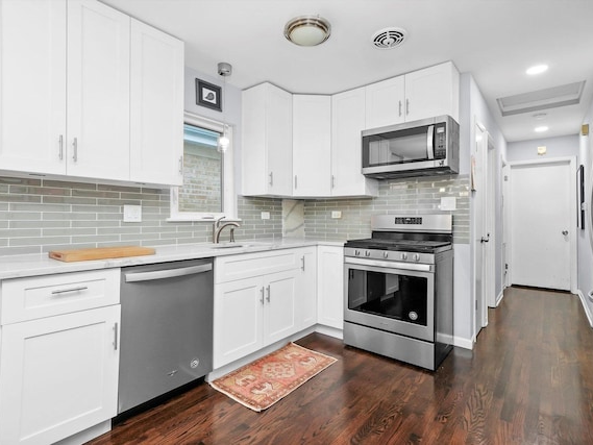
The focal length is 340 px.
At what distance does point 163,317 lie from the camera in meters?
1.92

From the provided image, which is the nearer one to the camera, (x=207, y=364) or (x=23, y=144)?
(x=23, y=144)

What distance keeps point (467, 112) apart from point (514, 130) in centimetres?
263

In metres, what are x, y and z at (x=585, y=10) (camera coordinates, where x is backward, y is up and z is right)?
(-2.12, 1.30, 1.78)

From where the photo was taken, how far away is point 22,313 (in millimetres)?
1412

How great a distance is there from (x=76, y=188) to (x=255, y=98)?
1763 mm

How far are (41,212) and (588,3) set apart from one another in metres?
3.48

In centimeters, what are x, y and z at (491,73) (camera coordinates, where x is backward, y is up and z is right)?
(-300, 131, 171)

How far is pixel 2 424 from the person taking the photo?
1.37 m

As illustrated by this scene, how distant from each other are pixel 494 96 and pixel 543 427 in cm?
304

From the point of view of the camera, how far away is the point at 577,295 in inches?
193

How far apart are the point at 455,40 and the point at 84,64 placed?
96.2 inches

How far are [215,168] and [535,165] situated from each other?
5.12 m

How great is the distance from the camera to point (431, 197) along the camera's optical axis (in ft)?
10.2

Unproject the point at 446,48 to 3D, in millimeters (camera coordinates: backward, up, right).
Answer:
(-2559, 1310, 1127)

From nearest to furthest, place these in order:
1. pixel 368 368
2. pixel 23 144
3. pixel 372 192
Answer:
pixel 23 144 < pixel 368 368 < pixel 372 192

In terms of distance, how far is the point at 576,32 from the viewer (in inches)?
93.2

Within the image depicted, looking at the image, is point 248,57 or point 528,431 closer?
point 528,431

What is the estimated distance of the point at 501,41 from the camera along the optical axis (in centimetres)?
246

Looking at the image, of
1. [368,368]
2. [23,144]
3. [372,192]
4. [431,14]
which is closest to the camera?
[23,144]

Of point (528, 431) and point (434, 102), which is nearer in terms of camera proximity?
point (528, 431)

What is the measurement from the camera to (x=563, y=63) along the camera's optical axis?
9.28 feet

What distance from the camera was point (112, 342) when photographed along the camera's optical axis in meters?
1.69
